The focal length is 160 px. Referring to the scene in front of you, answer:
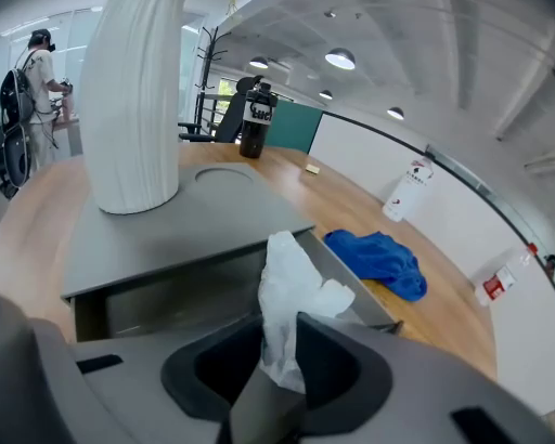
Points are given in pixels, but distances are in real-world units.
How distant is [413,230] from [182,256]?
1.945ft

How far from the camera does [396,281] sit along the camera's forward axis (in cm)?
20.2

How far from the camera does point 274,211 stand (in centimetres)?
19.0

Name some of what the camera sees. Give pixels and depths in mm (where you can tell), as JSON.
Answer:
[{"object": "white crumpled tissue", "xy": [285, 292], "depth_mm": 105}, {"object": "open grey box", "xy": [190, 285]}, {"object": "blue cloth", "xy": [378, 261], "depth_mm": 209}]

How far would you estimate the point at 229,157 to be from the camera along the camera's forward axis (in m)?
0.44

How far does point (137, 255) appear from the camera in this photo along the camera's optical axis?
3.77 inches

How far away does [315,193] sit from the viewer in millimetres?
401

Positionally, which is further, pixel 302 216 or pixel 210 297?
pixel 302 216

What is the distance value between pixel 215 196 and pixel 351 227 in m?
0.26

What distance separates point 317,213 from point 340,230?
0.279 ft

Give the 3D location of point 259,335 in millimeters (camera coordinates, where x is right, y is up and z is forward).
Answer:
(-11, -73, 91)

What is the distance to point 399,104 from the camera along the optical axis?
147.92 inches

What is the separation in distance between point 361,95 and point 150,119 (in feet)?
22.49

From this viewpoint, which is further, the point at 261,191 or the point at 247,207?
the point at 261,191

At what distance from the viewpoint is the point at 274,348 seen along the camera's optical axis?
91mm

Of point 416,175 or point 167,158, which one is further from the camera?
point 416,175

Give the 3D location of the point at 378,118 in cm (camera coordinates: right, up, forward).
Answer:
(330.2, 343.8, 443.8)

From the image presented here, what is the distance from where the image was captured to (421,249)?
345 mm
